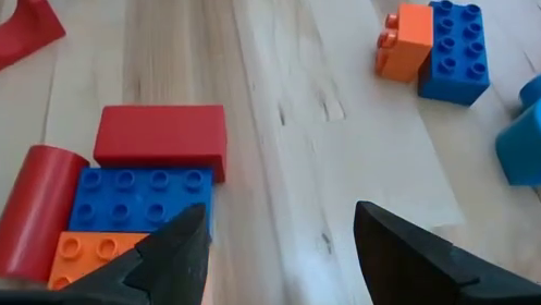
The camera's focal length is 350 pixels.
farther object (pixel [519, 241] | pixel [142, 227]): pixel [519, 241]
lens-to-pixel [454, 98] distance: 21.8 cm
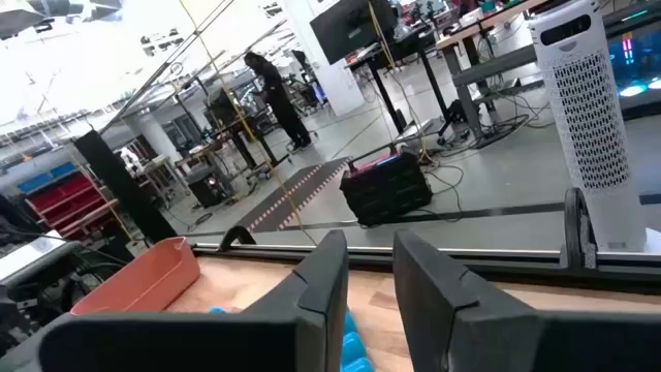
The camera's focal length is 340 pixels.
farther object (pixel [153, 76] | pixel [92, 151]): pixel [153, 76]
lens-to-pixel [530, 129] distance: 254.2 cm
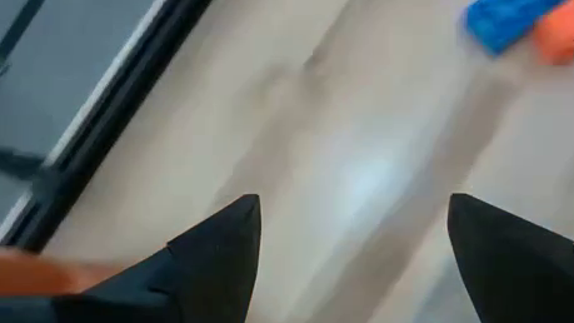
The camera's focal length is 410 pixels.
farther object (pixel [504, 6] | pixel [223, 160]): pixel [223, 160]
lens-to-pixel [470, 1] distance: 25.4 cm
